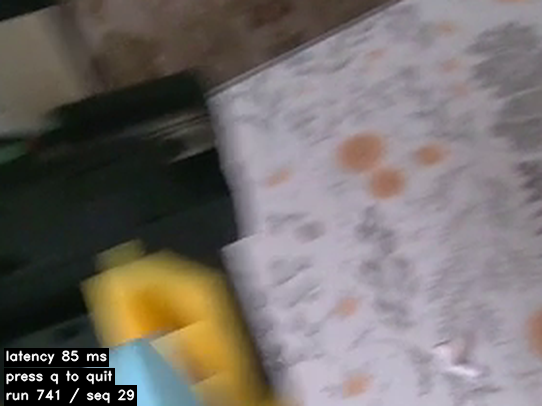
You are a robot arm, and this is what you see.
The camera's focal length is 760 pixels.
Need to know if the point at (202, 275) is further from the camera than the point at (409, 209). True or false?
false
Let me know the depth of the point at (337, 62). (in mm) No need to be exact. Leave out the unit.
663
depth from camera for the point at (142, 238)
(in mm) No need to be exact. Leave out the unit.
144
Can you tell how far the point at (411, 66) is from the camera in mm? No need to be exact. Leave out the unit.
627
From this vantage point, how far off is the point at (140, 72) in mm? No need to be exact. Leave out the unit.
749
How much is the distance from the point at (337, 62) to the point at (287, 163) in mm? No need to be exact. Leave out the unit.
113
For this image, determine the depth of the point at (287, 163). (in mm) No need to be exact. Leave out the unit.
610
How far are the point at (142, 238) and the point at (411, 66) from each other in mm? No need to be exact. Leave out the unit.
516
